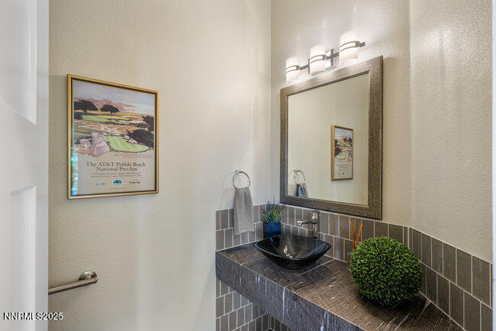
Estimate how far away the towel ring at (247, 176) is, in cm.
185.9
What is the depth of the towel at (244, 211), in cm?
186.1
